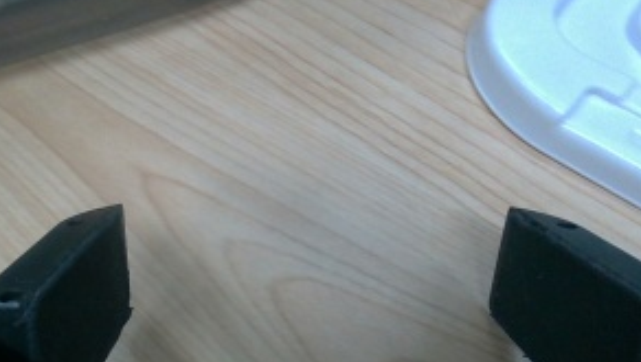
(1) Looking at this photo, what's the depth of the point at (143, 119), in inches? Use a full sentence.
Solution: The point at (143, 119) has a depth from the camera of 5.2 inches.
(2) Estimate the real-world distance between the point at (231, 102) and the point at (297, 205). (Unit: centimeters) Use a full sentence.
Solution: The distance separating the point at (231, 102) and the point at (297, 205) is roughly 4.0 centimeters.
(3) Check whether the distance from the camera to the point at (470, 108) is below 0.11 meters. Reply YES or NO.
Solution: NO.
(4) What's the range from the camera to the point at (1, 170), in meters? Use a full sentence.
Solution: In this image, the depth of the point at (1, 170) is roughly 0.121 meters.
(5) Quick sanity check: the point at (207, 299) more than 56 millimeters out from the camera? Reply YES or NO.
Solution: YES.
